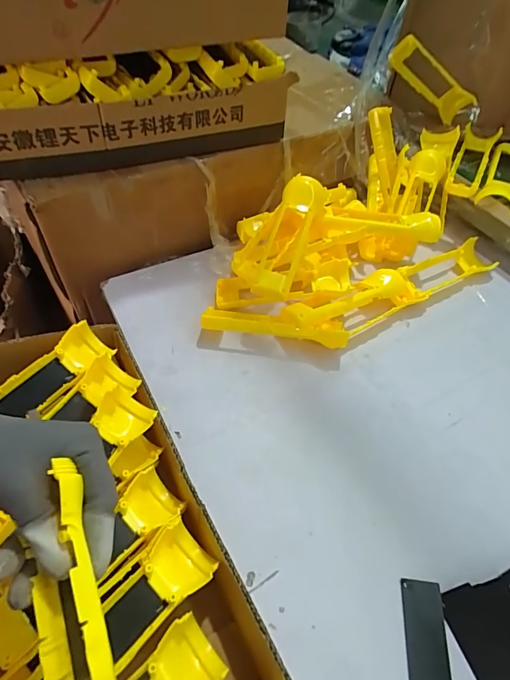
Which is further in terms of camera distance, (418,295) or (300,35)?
(300,35)

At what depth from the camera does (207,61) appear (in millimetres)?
452

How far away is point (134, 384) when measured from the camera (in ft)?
1.361

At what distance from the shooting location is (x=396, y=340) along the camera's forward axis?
1.591 feet

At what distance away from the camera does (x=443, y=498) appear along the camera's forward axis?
1.201 ft

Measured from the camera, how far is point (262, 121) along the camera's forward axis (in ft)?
1.631

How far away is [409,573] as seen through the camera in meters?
0.326

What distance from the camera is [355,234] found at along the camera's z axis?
50.3 centimetres

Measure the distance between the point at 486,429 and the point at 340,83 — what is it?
1.957 ft

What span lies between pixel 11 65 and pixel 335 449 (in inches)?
19.23

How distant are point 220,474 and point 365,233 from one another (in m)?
0.347

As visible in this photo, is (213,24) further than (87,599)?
Yes

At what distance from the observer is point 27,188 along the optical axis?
1.361 feet

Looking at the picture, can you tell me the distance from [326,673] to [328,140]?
0.609 m

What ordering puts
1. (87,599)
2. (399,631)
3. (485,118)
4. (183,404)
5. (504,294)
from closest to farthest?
(87,599)
(399,631)
(183,404)
(504,294)
(485,118)

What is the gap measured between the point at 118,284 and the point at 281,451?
11.74 inches

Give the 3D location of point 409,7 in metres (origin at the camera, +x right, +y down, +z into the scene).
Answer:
(0.231, -0.496, 0.592)

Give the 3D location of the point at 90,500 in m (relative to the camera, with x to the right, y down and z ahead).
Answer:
(-0.099, 0.096, 0.238)

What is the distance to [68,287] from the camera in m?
0.514

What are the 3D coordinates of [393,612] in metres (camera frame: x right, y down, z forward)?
(0.109, 0.213, 0.309)

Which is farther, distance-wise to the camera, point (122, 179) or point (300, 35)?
point (300, 35)

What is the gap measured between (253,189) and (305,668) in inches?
20.82

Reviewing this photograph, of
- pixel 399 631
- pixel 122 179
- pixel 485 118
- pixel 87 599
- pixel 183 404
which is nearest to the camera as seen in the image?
pixel 87 599
